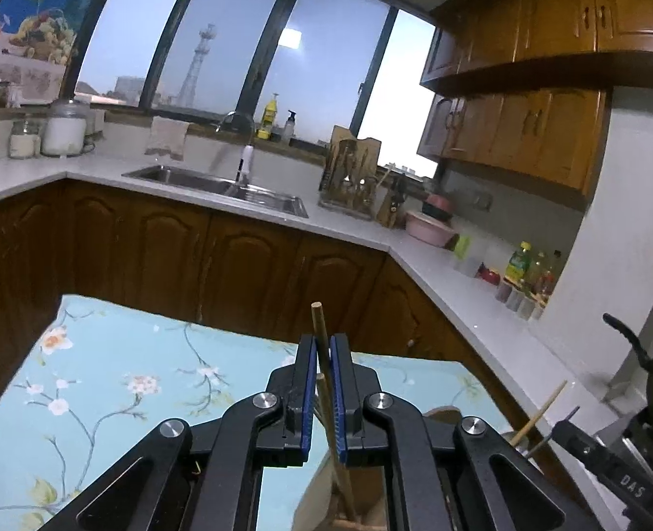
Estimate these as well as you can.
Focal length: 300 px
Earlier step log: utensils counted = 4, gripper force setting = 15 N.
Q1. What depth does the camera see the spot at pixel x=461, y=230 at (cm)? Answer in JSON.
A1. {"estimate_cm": 150}

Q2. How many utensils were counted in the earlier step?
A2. The earlier step counted 4 utensils.

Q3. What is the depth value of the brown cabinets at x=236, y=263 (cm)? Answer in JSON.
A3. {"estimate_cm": 111}

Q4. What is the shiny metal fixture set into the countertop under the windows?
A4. It is a stainless steel kitchen sink.

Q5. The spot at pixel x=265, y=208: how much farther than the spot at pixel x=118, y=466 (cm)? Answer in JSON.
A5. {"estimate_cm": 111}

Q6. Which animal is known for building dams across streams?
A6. Beavers are known for building dams across streams.

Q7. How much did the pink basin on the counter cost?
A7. I can't tell from the photo.

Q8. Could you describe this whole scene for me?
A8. This is a kitchen with brown wooden cabinets and a white counter running along two walls beneath a row of windows. In front is a table with a light blue floral covering, and black gripper jaws reach in from the bottom of the view. Various bottles, jars and utensils stand along the counter and windowsill.

